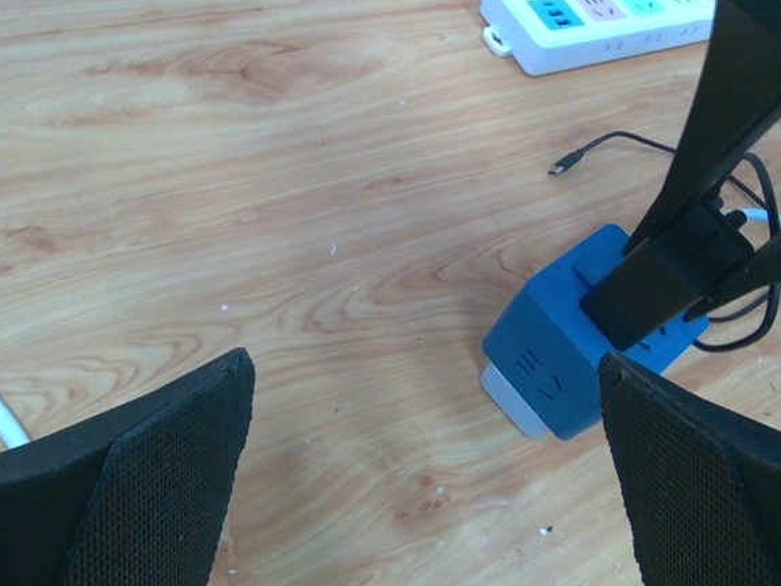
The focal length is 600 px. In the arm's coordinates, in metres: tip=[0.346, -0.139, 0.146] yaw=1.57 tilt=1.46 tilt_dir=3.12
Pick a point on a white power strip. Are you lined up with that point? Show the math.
White power strip: pixel (578, 15)
Spot straight below the gripper: (368, 495)
Error right in the image ≈ 0.126 m
Error up in the image ≈ 0.334 m
Image right, in the arm's axes = (cos(yaw), sin(yaw)) = (cos(1.57), sin(1.57)) = (0.001, 1.000)
Image up, in the arm's axes = (-sin(yaw), cos(yaw)) = (-1.000, 0.001)
Move = error right × image right + error up × image up = 0.126 × (0.001, 1.000) + 0.334 × (-1.000, 0.001) = (-0.334, 0.126) m
New position = tip + move = (0.346, -0.139) + (-0.334, 0.126) = (0.012, -0.013) m
Distance to move = √((-0.334)² + 0.126²) = 0.357 m
Lined up (within 0.02 m)? 0.357 ≥ 0.02, so no
